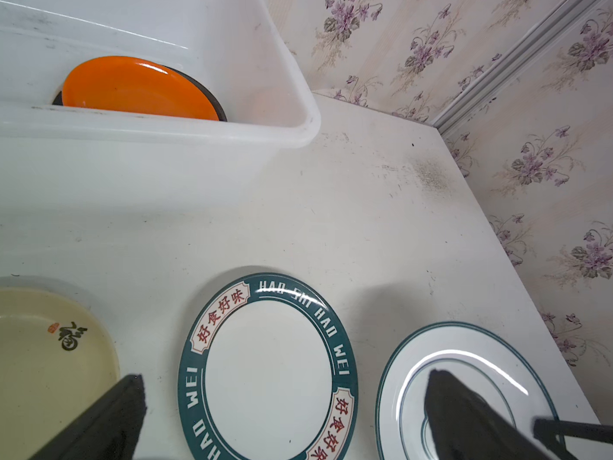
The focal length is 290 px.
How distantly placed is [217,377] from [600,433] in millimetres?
350

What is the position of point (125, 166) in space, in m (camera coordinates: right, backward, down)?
(-0.124, -0.190, -0.041)

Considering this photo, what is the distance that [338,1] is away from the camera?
47.9cm

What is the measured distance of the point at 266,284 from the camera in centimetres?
31.0

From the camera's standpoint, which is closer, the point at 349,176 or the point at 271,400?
the point at 271,400

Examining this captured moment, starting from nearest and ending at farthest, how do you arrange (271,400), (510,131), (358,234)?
1. (271,400)
2. (358,234)
3. (510,131)

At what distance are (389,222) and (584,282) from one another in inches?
17.92

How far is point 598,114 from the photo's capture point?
59.8 centimetres

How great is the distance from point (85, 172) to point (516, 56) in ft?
2.810

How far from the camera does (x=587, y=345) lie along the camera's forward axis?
2.049ft

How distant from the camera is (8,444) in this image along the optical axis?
0.177 m

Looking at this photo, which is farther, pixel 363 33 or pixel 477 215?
pixel 477 215

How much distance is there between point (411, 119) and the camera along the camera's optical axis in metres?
0.783

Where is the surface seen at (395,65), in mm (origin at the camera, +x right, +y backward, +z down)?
(187, -626, -328)

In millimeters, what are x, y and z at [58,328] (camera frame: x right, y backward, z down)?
(-187, -209, 69)

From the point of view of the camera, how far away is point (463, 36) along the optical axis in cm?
61.6

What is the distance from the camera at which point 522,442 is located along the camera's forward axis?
0.227 ft

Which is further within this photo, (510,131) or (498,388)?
(510,131)

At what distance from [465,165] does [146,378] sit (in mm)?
837

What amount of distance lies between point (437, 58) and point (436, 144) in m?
0.178

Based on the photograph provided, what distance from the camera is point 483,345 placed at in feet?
1.049

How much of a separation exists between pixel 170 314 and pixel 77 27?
0.350 meters

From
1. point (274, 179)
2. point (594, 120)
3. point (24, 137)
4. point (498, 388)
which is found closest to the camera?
point (24, 137)
